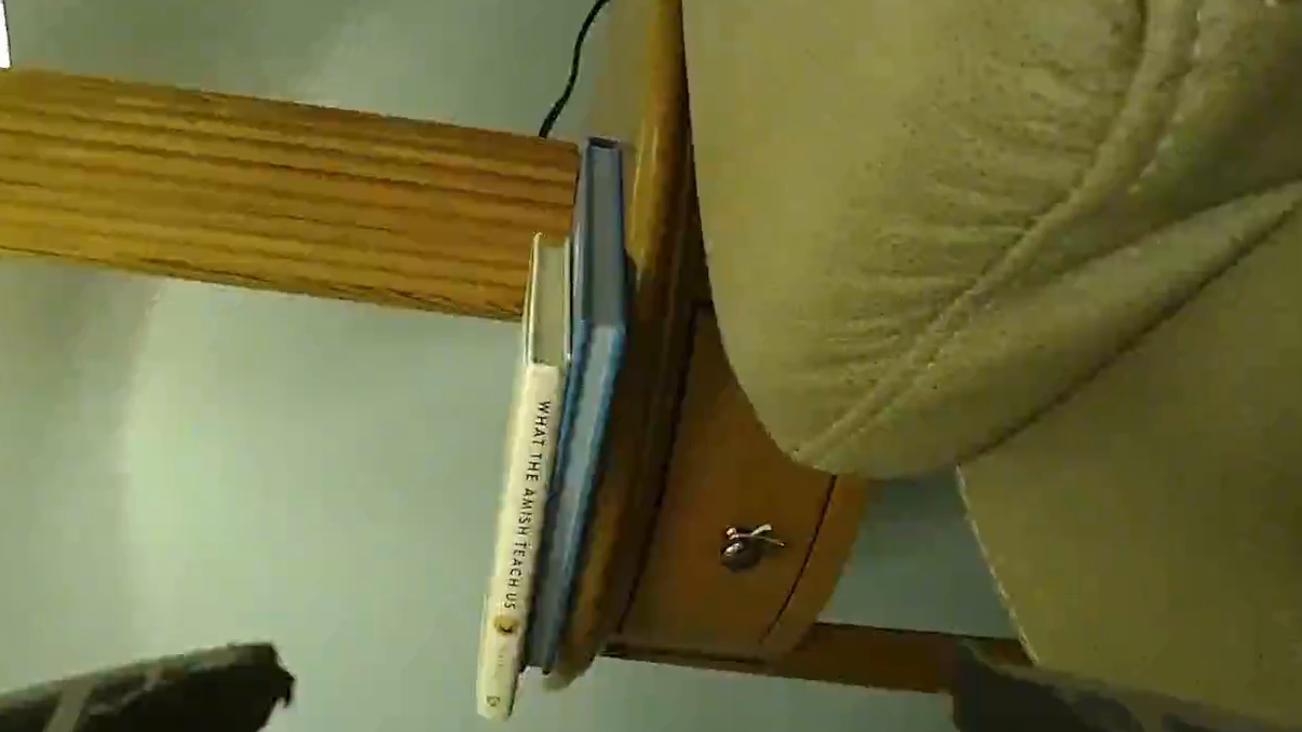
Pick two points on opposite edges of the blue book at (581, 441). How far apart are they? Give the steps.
Real span: about 23.4 cm
Endpoints: (562, 641), (612, 140)
Span in the image = sqrt((612 - 562)^2 + (641 - 140)^2) = 503 px
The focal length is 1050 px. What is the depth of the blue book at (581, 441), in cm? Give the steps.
Depth = focal length * real span / span in the image = 1050 * 23.4 / 503 = 48.8 cm
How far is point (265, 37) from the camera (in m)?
1.10
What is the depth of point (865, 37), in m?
0.16
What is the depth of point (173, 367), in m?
0.97
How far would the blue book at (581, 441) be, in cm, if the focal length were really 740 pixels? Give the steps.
Depth = focal length * real span / span in the image = 740 * 23.4 / 503 = 34.4 cm
